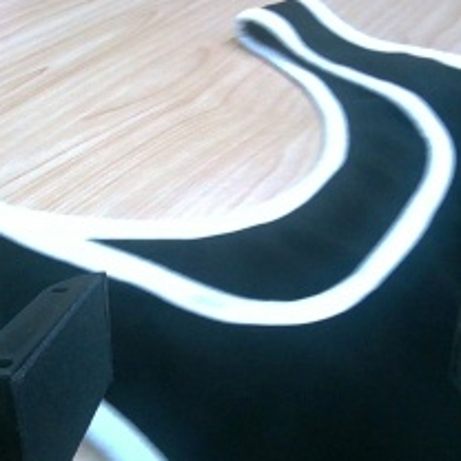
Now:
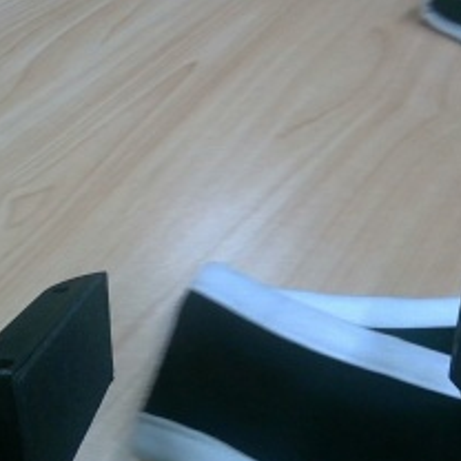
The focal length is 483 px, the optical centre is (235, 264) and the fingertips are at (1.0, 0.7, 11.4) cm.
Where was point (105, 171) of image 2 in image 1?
out of view
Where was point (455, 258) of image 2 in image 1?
[176, 200]
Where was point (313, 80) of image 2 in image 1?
[132, 82]
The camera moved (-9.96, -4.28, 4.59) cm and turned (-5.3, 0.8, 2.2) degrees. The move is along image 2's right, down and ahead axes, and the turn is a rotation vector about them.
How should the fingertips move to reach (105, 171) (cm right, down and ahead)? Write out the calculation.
In image 1: out of view, so can't triangulate
Depth ≈ 17.6 cm
Right of the camera = (x - centre x) × depth / focal length = (105 - 235) × 17.6 / 483 = -4.7 cm
Down from the camera = (y - centre y) × depth / focal length = (171 - 264) × 17.6 / 483 = -3.4 cm
From the fingertips = (right, down, depth) - fingertips = (-4.7, -3.4, 17.6) - (1.0, 0.7, 11.4) = (-5.7, -4.1, 6.2) cm
Between the fingers? no
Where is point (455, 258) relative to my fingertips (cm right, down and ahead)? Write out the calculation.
In image 1: (176, 200)
Lens distortion: small
Without the rotation = (176, 200) rotated by (5.3, -0.8, -2.2) degrees = (165, 156)
Parallax in x = 165 - 455 = -290 px
Pixels from centre = 165 - 235 = -70 px
Depth = (focal length × move right - pixels from centre × move ahead) / parallax = (483 × (-9.96) - (-70) × 4.59) / (-290) = (-4810.68 - (-321.3)) / (-290) = -4489.38 / (-290) = 15.5 cm
Right of the camera = (x - centre x) × depth / focal length = (455 - 235) × 15.5 / 483 = 7.1 cm
Down from the camera = (y - centre y) × depth / focal length = (258 - 264) × 15.5 / 483 = -0.2 cm
From the fingertips = (right, down, depth) - fingertips = (7.1, -0.2, 15.5) - (1.0, 0.7, 11.4) = (6.1, -0.9, 4.1) cm
Between the fingers? no
